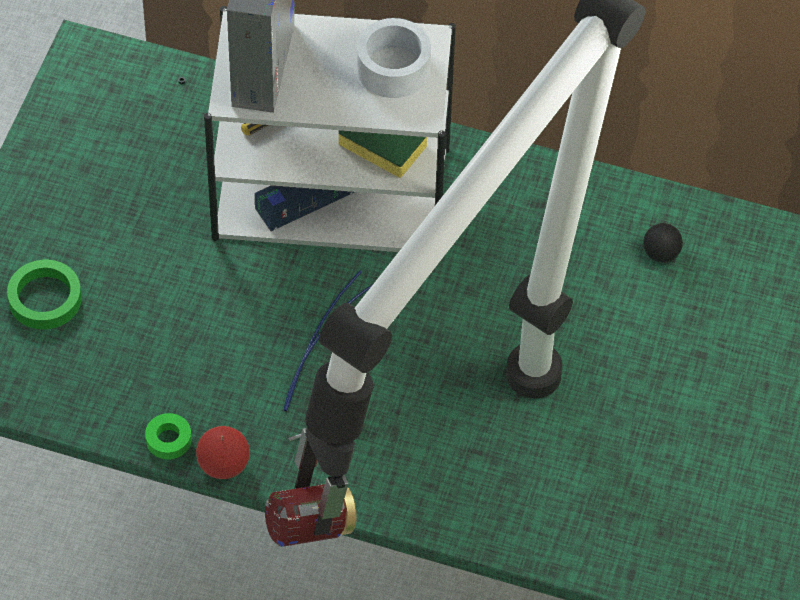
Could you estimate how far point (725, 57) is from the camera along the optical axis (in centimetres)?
465.8

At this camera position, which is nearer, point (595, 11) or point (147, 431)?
point (595, 11)

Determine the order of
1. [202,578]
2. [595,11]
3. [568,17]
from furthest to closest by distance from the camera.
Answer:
[202,578] → [568,17] → [595,11]

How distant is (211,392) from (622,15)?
91.5 cm

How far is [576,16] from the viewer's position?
3658 millimetres

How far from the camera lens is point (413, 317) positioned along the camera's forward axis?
4.28 metres

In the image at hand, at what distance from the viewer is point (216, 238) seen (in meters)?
4.34

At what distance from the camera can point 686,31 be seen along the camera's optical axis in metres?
4.64

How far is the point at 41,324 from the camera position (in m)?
4.24

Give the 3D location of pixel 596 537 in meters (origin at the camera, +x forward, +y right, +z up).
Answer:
(4.083, 0.267, -0.323)

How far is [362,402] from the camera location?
3.60m

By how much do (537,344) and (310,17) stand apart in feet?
1.84

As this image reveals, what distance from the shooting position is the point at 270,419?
13.707ft

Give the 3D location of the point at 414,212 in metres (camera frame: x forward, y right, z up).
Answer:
(4.364, 0.021, 0.127)

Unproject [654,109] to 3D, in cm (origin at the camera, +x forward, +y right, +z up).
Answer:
(481.9, 40.9, 30.6)

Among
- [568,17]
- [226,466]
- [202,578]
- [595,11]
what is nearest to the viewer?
[595,11]

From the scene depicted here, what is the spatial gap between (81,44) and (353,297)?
61.7 cm

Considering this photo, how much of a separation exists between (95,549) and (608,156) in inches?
42.82

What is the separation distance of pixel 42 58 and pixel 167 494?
98.0 cm

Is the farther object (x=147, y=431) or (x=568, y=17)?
(x=568, y=17)

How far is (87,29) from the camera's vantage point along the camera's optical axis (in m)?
4.55

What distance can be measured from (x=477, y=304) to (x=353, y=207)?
0.788 ft
